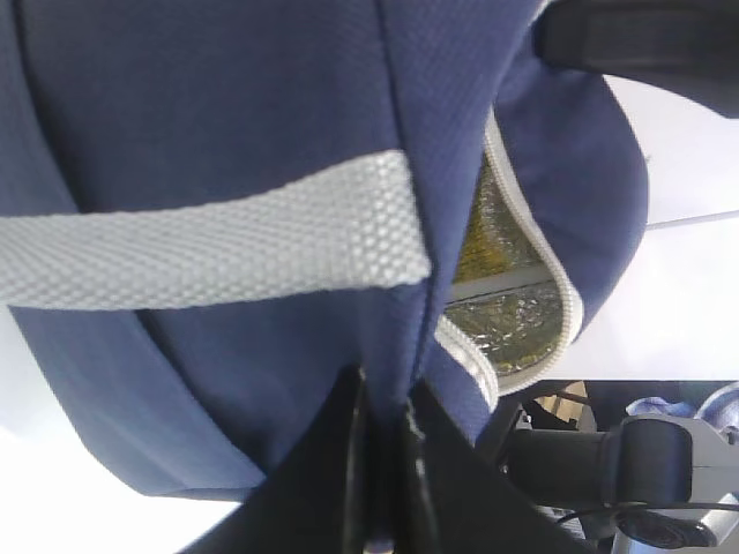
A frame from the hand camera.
Operator: Does the spot at pixel (558, 502) lie beyond 30 cm of the camera?
Robot: Yes.
Operator: Which has more distance from the camera: the spot at pixel (529, 523) or the spot at pixel (119, 511)?
Robot: The spot at pixel (119, 511).
Operator: Please tell me the depth of the spot at pixel (353, 431) as seen from the camera.
Robot: Approximately 8.8 cm.
Operator: Is the spot at pixel (195, 524) in excess of 10 cm from the lens?
Robot: Yes.
Operator: What's the as-the-crow-flies distance from the spot at pixel (353, 431) to the spot at pixel (360, 451)?
Robot: Approximately 0.4 cm.
Operator: Is the spot at pixel (360, 451) in excess of 20 cm from the lens?
Robot: No.
Operator: please estimate depth for the spot at pixel (315, 431)
Robot: Approximately 8.9 cm.
